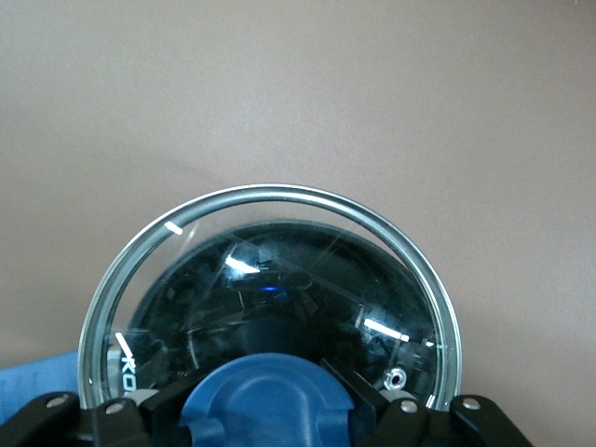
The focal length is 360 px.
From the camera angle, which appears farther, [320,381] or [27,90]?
[27,90]

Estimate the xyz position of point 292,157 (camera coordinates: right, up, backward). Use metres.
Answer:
(-0.006, 0.050, -0.260)

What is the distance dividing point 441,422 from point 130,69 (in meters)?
0.281

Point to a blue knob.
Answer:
(265, 405)

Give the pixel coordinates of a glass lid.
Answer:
(279,200)

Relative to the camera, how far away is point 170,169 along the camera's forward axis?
261 mm

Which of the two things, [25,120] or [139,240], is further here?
[25,120]

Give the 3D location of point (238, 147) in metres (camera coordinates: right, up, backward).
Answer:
(-0.045, 0.058, -0.260)

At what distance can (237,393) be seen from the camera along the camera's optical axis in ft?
0.384

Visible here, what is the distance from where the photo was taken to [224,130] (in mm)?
259

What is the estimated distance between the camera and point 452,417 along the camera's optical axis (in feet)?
0.334

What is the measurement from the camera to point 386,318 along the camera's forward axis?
6.64 inches

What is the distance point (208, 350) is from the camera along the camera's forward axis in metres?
0.159

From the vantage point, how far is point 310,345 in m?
0.163

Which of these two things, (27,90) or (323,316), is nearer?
(323,316)

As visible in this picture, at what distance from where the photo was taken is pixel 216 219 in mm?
254

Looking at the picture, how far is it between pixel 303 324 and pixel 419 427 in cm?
7.5

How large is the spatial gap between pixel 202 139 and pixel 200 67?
0.167ft

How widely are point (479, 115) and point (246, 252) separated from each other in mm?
201
